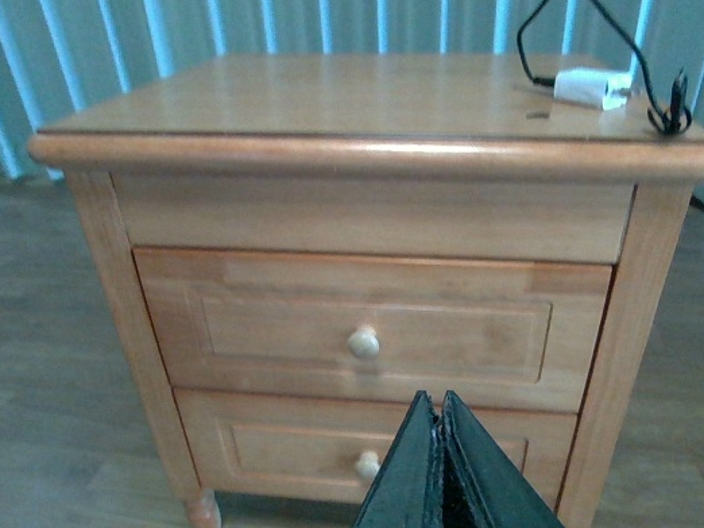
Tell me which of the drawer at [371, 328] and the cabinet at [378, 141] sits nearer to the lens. The cabinet.
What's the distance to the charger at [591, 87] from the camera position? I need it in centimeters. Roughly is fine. Roughly 40 centimeters.
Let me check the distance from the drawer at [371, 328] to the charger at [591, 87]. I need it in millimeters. Roughly 253 millimeters.
